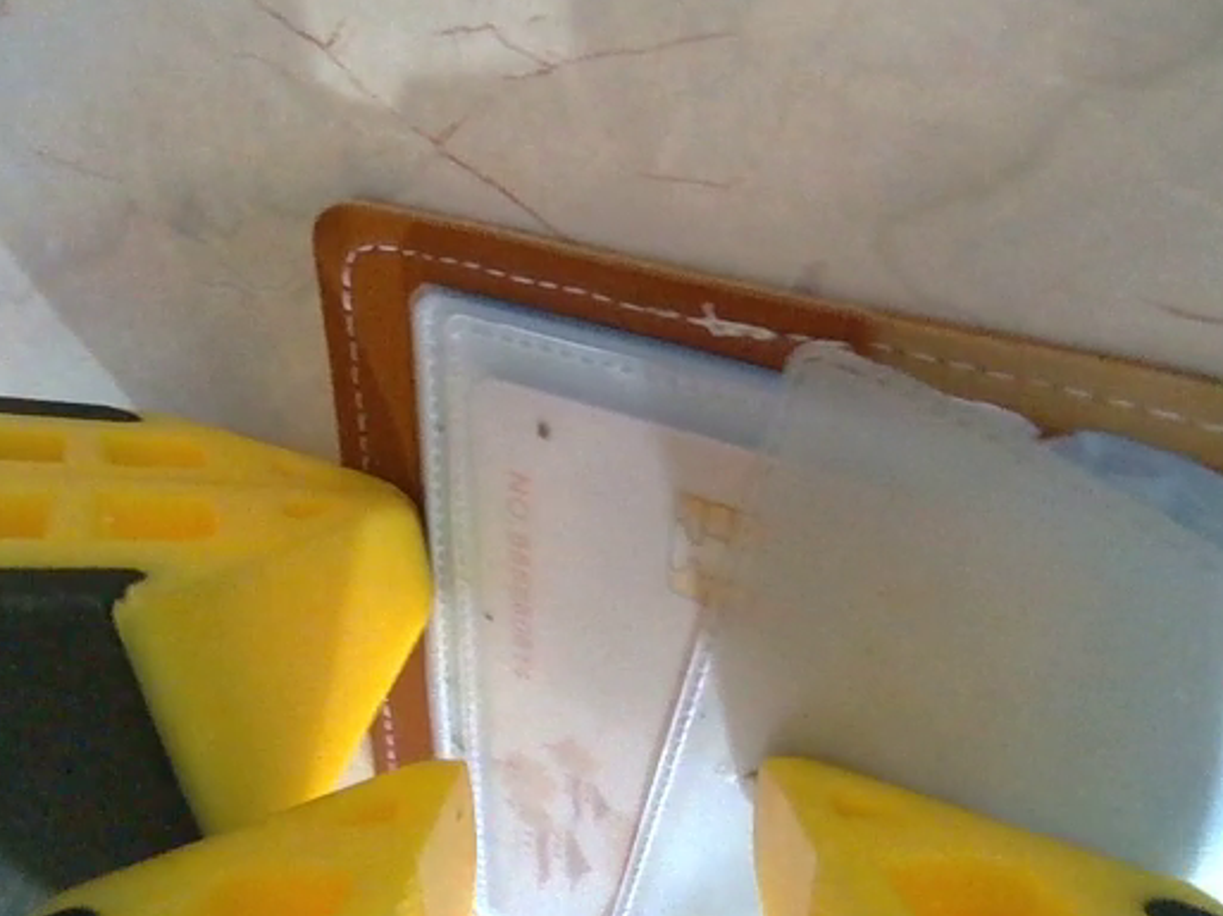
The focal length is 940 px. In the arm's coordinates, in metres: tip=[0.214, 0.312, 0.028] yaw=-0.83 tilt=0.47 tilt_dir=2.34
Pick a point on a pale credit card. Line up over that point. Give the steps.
Pale credit card: pixel (563, 595)
Where the gripper would land: (653, 745)
Offset right in the picture: about -0.010 m
Offset up in the picture: about 0.016 m
Picture right, in the arm's axes = (cos(yaw), sin(yaw)) = (cos(-0.83), sin(-0.83)) = (0.675, -0.738)
Picture up, in the arm's axes = (-sin(yaw), cos(yaw)) = (0.738, 0.675)
Move = offset right * picture right + offset up * picture up = -0.010 * (0.675, -0.738) + 0.016 * (0.738, 0.675) = (0.005, 0.018) m
Goal = tip + move = (0.214, 0.312) + (0.005, 0.018) = (0.219, 0.330) m
Distance to move = sqrt(0.005^2 + 0.018^2) = 0.019 m
Lined up before moving (within 0.02 m)? 0.019 < 0.02, so yes
